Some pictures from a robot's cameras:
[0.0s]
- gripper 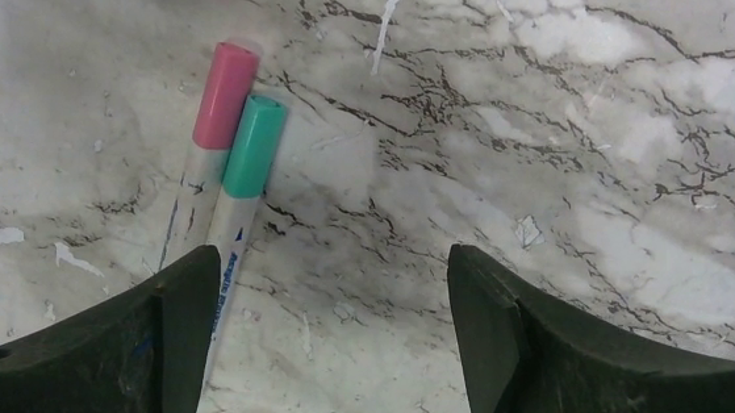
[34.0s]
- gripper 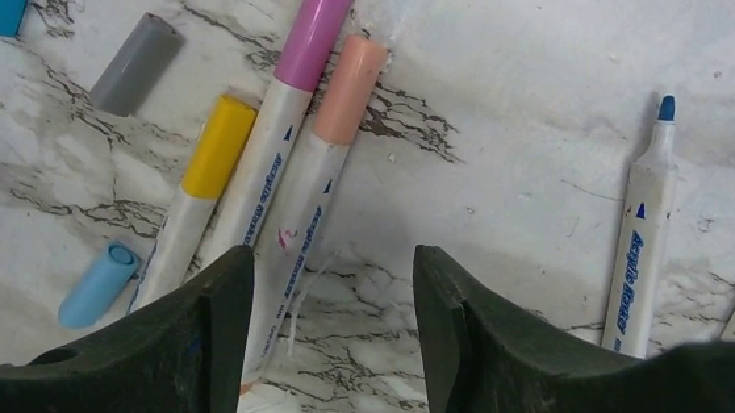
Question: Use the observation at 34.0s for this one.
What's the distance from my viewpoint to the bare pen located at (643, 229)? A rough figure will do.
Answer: Approximately 15 cm.

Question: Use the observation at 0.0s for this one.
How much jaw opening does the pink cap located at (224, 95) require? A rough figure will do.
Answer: Around 1 cm across.

